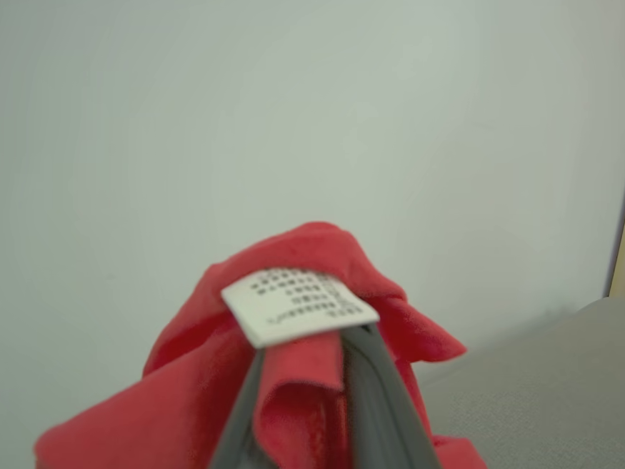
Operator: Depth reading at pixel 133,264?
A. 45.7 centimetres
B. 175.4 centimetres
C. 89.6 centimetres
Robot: A
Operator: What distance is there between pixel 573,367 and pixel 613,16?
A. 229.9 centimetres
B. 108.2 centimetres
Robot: B
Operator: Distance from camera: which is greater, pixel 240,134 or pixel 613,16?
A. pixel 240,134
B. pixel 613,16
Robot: B
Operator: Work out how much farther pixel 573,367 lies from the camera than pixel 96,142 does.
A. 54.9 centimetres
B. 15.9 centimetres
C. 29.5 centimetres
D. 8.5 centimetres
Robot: C
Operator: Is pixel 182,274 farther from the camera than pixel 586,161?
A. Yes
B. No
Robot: B
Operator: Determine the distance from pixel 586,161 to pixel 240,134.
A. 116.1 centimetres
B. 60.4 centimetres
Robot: A
